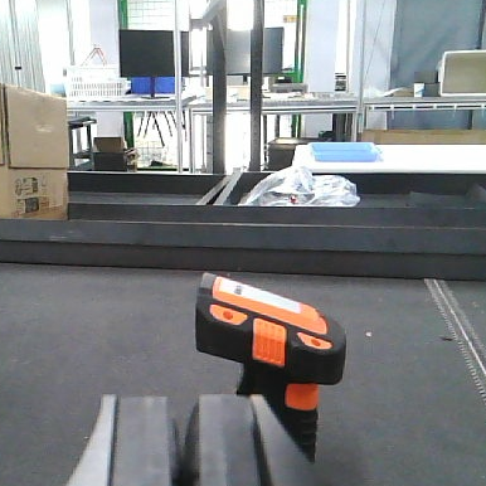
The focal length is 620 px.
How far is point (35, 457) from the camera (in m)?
0.546
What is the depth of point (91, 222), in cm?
101.6
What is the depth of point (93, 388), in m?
0.656
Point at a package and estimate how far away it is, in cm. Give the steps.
Location: (292, 186)
Edges: (256, 186), (354, 186)
Size in pixels = 354 - 256 = 98 px
True size ≈ 27.0 cm
Distance = focal length * true size / size in pixels = 620 * 27.0 / 98 = 170.8 cm
